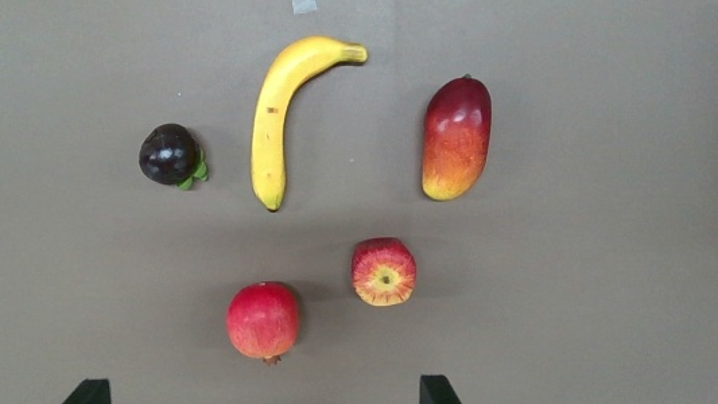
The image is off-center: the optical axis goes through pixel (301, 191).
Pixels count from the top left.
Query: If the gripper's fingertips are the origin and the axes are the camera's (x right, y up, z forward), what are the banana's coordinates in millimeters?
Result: 22, 195, 340
